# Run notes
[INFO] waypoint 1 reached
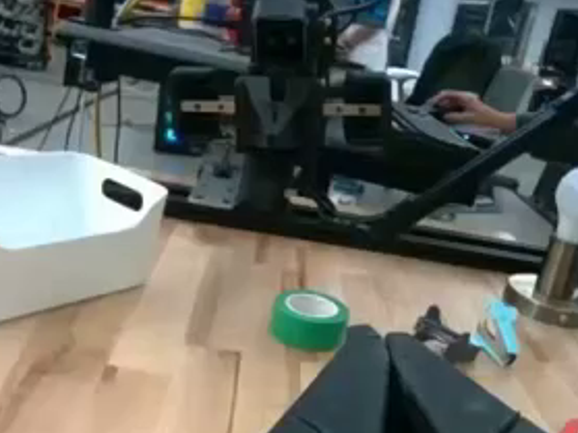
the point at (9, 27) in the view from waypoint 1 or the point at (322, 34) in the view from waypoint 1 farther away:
the point at (9, 27) in the view from waypoint 1
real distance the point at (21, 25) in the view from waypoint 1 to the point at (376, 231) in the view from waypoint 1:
3.68 m
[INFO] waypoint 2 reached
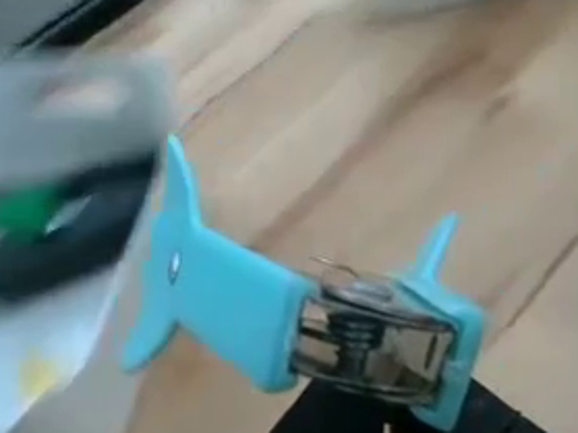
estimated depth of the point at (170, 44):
0.50 m
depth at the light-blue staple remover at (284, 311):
0.08 m
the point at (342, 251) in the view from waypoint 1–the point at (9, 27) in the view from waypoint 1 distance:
3.71 m
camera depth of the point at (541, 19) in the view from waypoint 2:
0.42 m
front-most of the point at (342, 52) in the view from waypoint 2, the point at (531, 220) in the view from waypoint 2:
the point at (531, 220) in the view from waypoint 2
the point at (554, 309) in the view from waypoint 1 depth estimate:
0.65 m
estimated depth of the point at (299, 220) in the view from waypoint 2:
0.39 m
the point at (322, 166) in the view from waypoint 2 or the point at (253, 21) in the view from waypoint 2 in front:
the point at (322, 166) in the view from waypoint 2
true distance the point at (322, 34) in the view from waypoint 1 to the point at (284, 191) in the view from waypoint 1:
0.24 m
